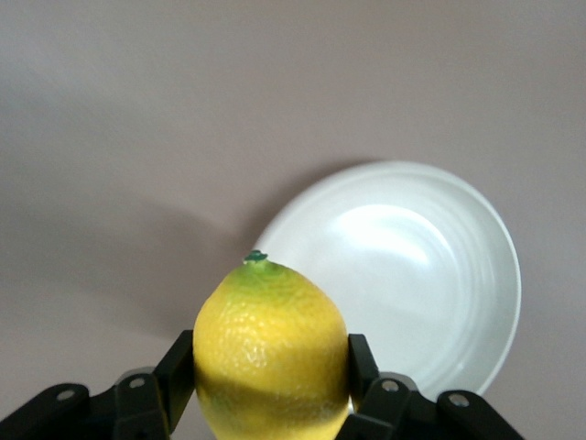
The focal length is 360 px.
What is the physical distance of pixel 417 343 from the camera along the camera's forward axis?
9.37 inches

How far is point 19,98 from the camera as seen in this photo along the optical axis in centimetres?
17.9

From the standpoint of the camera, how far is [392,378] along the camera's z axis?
0.380ft

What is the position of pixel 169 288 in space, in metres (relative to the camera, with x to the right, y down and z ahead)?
(-0.074, 0.038, 0.207)

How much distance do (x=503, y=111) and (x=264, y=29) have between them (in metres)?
0.16

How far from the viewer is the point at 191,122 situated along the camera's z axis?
19.5cm

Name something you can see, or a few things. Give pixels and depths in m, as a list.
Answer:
- lemon (271, 348): 0.114 m

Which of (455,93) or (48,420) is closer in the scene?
(48,420)

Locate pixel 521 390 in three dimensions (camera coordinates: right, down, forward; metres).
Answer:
(0.171, 0.126, 0.266)

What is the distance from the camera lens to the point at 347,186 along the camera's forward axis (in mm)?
211

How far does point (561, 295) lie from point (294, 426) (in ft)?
0.81

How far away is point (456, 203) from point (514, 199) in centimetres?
5.4

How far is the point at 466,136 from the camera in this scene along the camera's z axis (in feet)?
0.74

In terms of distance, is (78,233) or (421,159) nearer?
(78,233)

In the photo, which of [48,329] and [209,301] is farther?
[48,329]

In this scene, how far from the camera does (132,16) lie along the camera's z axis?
18.2 centimetres

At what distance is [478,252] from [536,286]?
0.06 m

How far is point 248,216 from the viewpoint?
0.21 meters
